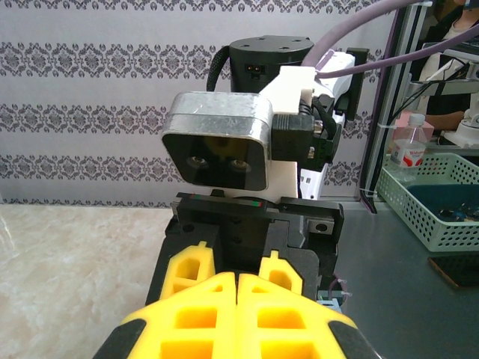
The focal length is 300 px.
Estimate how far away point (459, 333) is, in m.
0.448
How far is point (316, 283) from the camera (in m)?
0.126
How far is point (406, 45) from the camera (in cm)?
59.2
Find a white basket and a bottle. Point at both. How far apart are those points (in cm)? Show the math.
White basket: pixel (441, 168), depth ≈ 85.5 cm
Bottle: pixel (409, 146), depth ≈ 70.0 cm
Difference across the image ≈ 19.4 cm
Depth difference = 85.5 − 70.0 = 15.5 cm
Total distance = √(difference across the image² + depth difference²) = √(19.4² + 15.5²) = 24.8 cm
